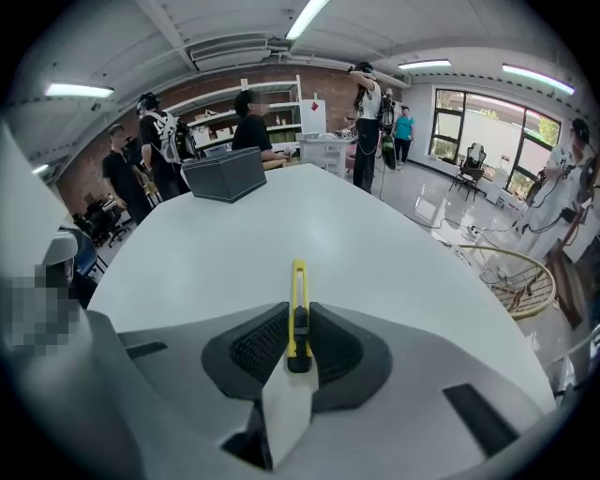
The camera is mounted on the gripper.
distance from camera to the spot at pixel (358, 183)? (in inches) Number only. 61.7
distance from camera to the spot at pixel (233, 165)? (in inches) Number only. 9.8
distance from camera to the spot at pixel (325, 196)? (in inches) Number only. 10.3
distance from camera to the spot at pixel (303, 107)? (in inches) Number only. 85.7
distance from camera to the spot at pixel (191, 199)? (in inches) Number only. 13.6
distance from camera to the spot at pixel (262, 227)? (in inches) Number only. 8.0
